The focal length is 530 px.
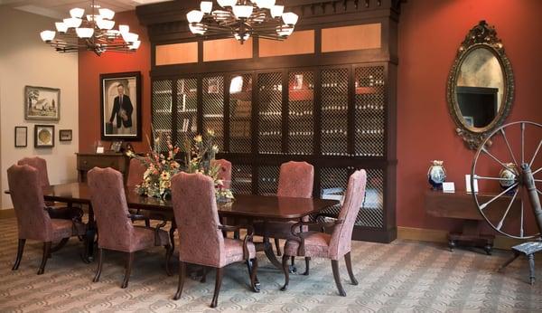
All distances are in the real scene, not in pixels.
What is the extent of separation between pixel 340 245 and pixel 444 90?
314cm

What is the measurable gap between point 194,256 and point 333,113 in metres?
3.33

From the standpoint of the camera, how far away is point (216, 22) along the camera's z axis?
5.07 meters

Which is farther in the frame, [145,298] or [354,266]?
[354,266]

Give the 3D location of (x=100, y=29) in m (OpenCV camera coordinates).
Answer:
(-1.96, -1.46, 6.13)

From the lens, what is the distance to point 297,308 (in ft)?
13.7

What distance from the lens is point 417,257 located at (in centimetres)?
594

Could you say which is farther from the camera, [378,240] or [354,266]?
[378,240]

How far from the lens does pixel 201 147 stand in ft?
16.9

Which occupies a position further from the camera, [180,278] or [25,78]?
[25,78]

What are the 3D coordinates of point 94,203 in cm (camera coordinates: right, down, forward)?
(-161, 43, 488)

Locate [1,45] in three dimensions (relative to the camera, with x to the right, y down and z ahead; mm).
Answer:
(-4205, -1726, 8320)

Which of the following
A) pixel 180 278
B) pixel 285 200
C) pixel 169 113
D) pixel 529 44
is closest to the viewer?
pixel 180 278

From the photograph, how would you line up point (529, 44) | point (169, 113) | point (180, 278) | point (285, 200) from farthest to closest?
point (169, 113), point (529, 44), point (285, 200), point (180, 278)

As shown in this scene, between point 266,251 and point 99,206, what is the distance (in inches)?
61.9

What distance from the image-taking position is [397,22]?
6.91 m

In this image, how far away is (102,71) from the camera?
9.41 m

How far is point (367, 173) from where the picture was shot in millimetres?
6809

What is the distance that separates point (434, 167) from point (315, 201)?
2076 millimetres

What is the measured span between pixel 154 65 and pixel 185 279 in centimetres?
448

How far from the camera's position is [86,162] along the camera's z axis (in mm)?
8812

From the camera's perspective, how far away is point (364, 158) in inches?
268

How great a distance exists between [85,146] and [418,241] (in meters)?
6.11
